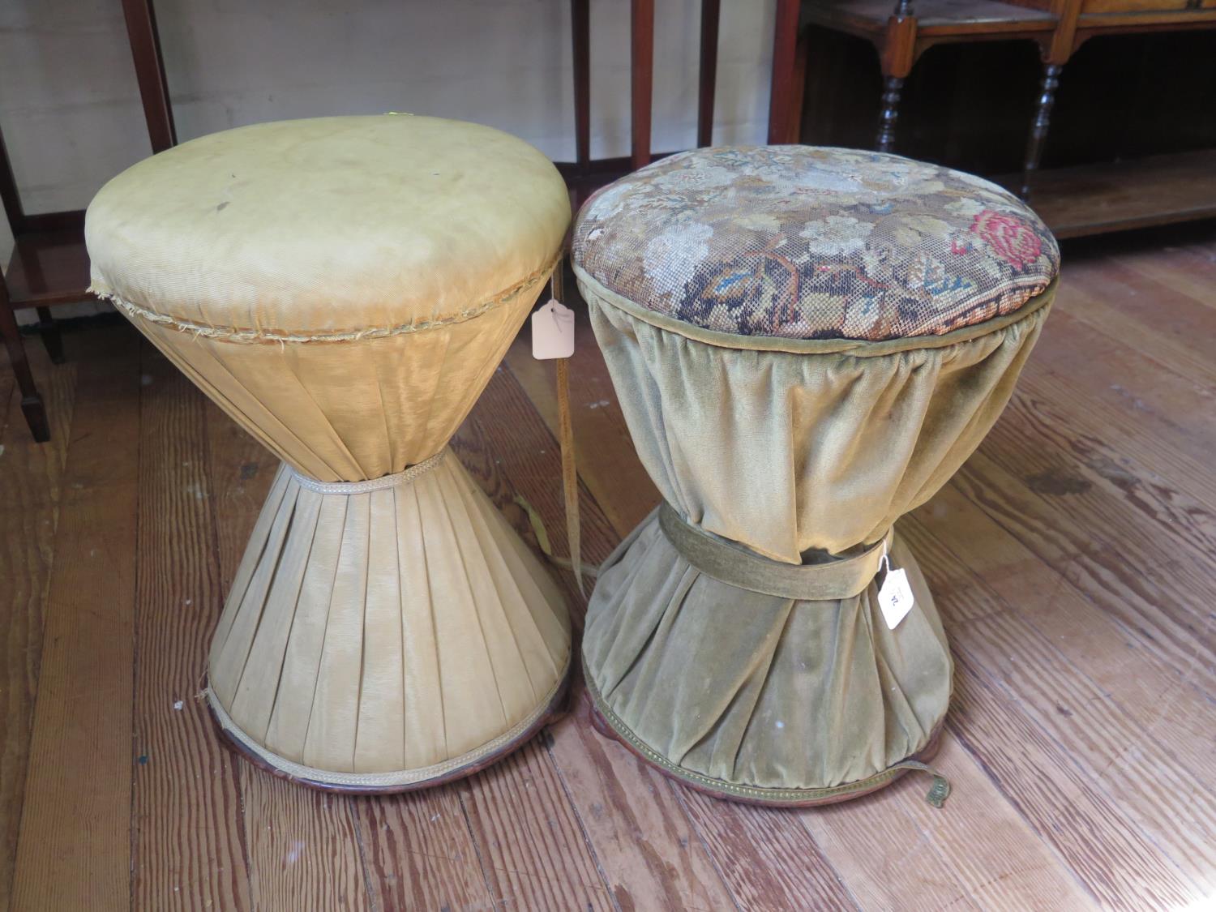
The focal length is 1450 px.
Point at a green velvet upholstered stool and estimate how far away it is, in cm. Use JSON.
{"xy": [792, 452], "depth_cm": 98.9}
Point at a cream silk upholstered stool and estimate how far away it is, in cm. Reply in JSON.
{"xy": [357, 427], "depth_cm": 105.0}
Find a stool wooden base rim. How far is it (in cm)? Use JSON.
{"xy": [403, 776], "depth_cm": 114.8}
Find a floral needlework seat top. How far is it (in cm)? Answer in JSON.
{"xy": [814, 245], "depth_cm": 96.7}
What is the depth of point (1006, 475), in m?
1.572
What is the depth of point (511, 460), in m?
1.600
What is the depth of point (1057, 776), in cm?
118.3
